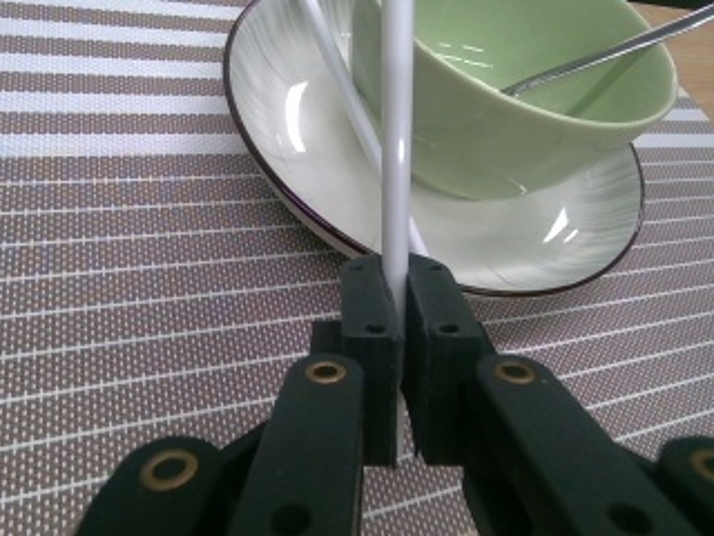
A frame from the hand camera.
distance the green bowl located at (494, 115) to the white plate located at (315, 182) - 8 centimeters.
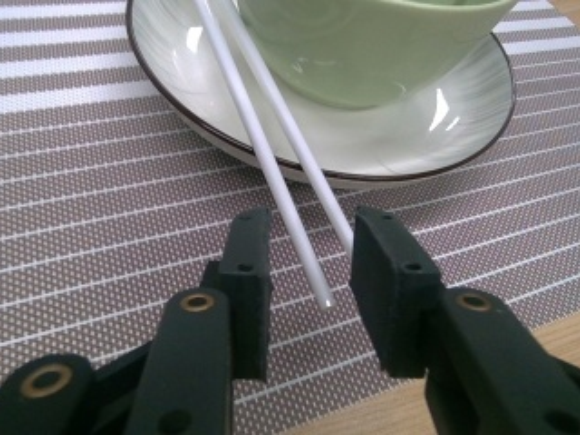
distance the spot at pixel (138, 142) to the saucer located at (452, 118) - 15 centimeters.
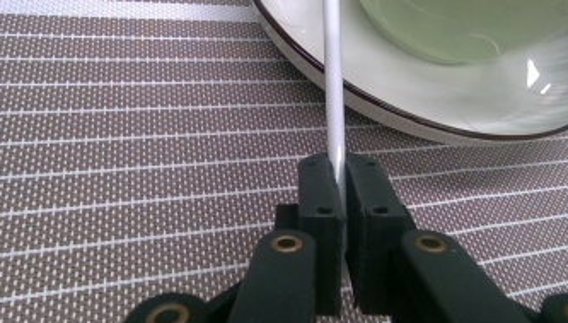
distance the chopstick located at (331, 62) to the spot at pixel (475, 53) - 9 centimeters.
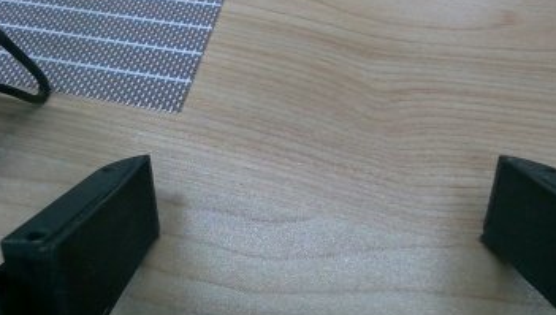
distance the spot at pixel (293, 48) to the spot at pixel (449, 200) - 7 centimeters.
